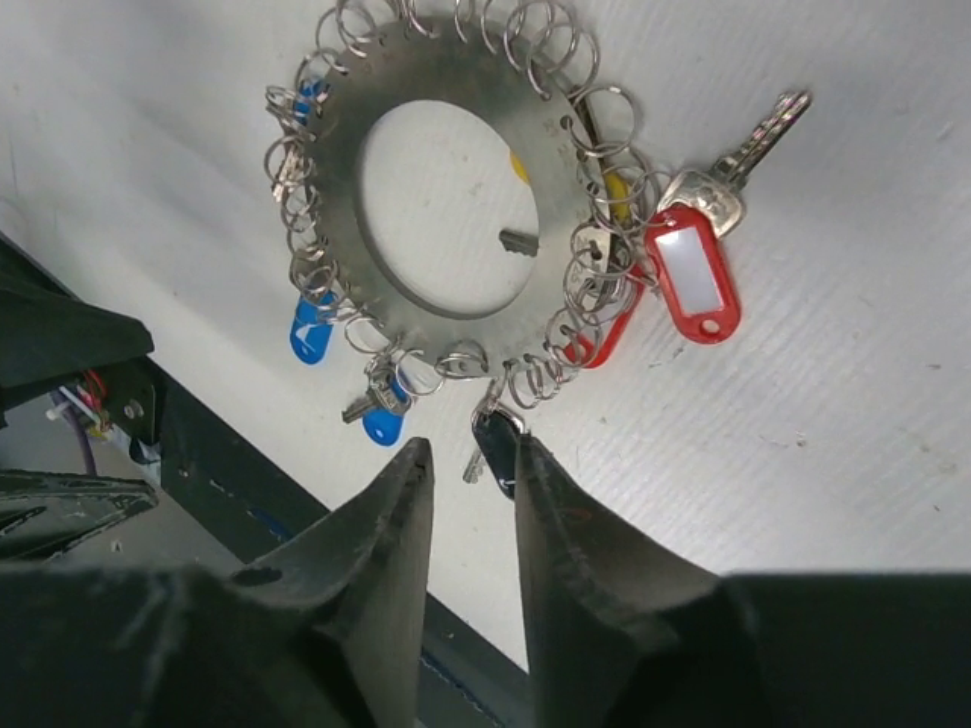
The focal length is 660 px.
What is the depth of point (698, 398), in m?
0.238
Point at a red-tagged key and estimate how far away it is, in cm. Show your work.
Position in the image: (685, 251)
Opposite edges: (669, 208), (719, 344)
Apparent size = √((719 − 669)² + (344 − 208)²) = 145 px
True size ≈ 4.9 cm
Distance = focal length × true size / apparent size = 660 × 4.9 / 145 = 22.3 cm
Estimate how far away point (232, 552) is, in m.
0.484
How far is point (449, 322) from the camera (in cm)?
28.1
